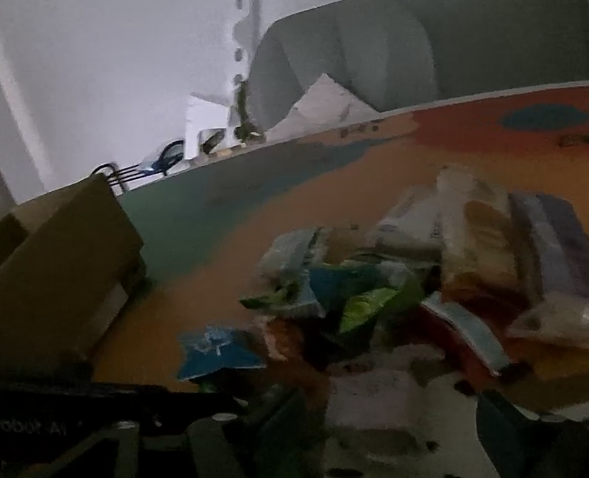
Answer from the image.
- Depth reading at the pale packet near [374, 397], in mm? No need to be exact. Spell it out.
- One hundred seventy-one millimetres.
- Estimate depth: point [297, 60]. [mm] No need to be exact. Spell it out.
- One thousand one hundred thirty-three millimetres.
- closer one? point [48, 21] / point [566, 227]
- Point [566, 227].
- Is the camera closer to point [227, 364] than to point [422, 179]?
- Yes.
- Give me the depth of point [556, 10]. [mm] No need to be exact. Spell it out.
- One thousand five hundred thirty-four millimetres.
- camera to point [342, 66] distance pls
[mm] No need to be exact. Spell it out.
- One thousand one hundred thirteen millimetres.
